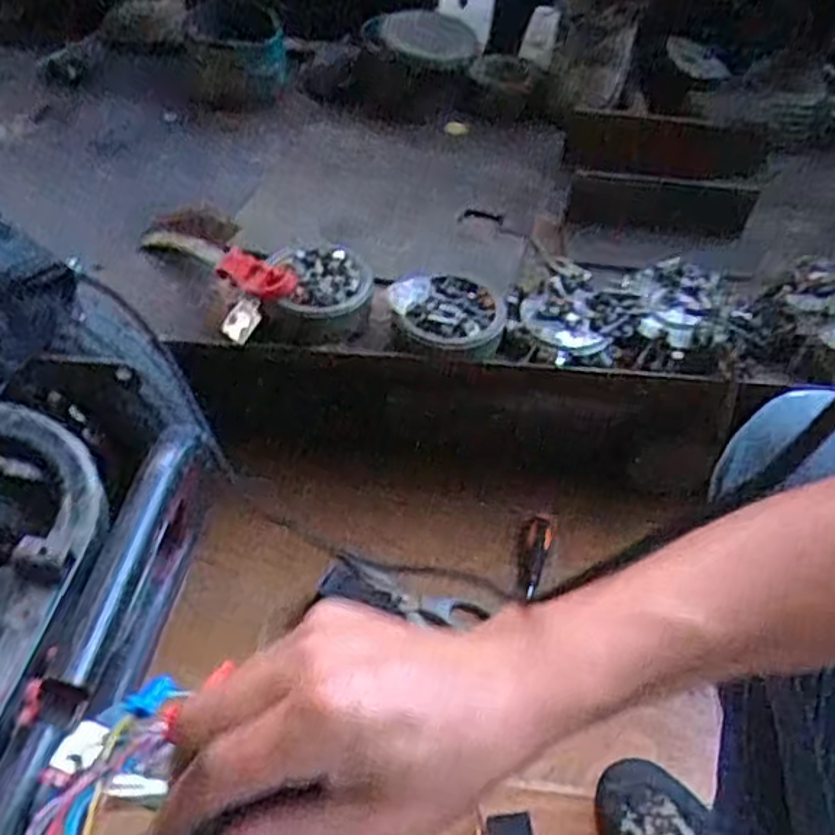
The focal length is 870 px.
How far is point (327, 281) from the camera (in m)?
0.825
